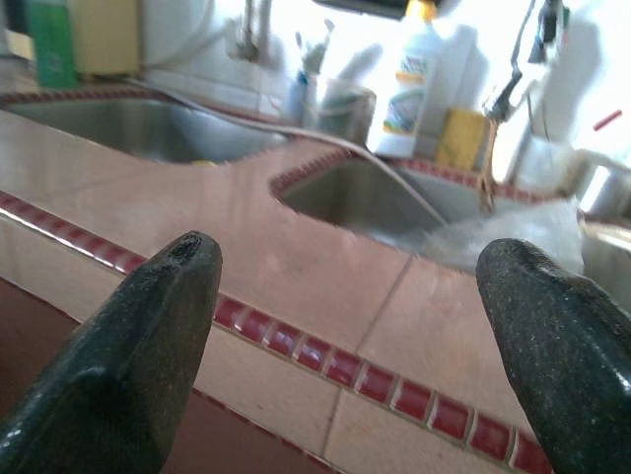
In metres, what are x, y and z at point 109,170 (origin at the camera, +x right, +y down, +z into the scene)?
(-0.214, -0.063, 0.412)

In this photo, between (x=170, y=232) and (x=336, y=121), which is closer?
(x=170, y=232)

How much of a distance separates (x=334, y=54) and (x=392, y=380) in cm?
66.1

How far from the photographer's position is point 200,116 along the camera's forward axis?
0.793 metres

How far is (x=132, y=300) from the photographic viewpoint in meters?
0.065

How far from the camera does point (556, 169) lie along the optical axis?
1.959 ft

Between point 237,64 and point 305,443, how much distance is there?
769 mm

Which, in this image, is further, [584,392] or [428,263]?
[428,263]

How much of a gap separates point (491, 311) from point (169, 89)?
95.9 cm

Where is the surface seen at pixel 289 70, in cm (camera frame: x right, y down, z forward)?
(-5.2, -31.7, 78.5)

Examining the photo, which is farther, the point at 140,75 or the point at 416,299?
the point at 140,75

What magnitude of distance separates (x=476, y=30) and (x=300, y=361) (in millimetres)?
622

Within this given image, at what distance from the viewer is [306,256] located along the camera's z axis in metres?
0.319

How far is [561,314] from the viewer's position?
6.9 centimetres

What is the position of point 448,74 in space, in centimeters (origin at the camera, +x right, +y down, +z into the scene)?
(22.4, -26.3, 66.6)

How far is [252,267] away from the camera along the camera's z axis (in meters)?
0.292

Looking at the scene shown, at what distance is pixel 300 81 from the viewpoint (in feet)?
2.333

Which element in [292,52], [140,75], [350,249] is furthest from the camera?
[140,75]

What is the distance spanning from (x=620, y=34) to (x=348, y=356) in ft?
2.074

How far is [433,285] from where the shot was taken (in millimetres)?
310

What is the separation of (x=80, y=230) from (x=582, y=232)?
54.2 cm

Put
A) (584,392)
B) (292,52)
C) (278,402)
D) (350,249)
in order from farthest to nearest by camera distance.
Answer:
(292,52) > (350,249) > (278,402) > (584,392)

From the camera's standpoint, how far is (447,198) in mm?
649
